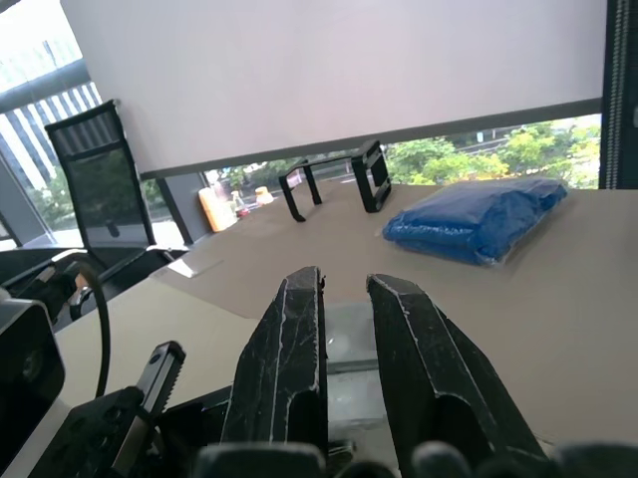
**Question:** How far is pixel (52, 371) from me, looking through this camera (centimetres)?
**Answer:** Approximately 13.1 centimetres

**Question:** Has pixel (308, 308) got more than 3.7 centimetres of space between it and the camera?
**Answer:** Yes

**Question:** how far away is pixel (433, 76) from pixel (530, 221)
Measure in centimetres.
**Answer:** Approximately 47.7 centimetres

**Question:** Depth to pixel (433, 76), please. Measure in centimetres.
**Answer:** Approximately 77.9 centimetres

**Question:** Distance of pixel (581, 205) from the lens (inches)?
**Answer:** Approximately 18.3 inches

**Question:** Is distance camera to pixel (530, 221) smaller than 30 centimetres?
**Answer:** No

